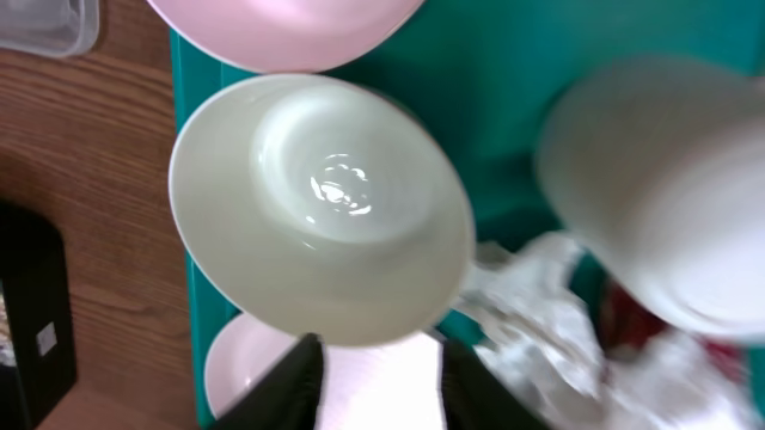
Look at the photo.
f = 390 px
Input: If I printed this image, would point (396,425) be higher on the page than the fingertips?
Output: no
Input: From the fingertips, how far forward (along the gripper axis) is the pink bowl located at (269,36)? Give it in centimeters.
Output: 9.9 cm
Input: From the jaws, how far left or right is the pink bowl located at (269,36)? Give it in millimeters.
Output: left: 45 mm
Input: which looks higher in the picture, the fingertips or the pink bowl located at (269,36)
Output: the pink bowl located at (269,36)
